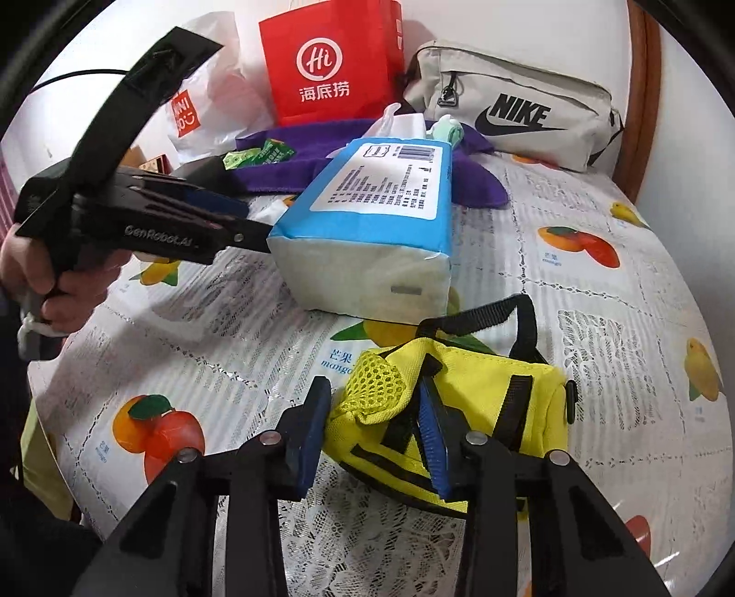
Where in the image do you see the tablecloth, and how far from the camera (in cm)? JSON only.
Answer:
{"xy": [574, 285], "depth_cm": 16.5}

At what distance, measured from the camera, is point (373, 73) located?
33.1 cm

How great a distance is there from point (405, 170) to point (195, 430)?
0.636 ft

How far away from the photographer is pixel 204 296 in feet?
0.602

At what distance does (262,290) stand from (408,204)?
0.112m

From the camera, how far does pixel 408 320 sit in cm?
15.2

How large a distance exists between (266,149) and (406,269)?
0.328 metres

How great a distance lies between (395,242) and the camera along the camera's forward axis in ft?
0.380

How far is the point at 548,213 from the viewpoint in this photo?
9.10 inches

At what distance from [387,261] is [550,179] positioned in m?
0.327

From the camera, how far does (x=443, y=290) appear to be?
12.9 cm

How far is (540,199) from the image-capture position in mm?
253

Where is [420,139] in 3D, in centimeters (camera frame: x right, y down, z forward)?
(4.0, -14.6, 20.4)

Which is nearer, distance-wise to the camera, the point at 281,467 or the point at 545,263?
the point at 281,467

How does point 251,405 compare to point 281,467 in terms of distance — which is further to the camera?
point 251,405

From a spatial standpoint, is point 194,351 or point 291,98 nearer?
point 194,351

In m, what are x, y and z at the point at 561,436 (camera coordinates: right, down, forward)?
(0.078, 0.052, 0.091)

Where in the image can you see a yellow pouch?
(464,409)

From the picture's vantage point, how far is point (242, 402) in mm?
129
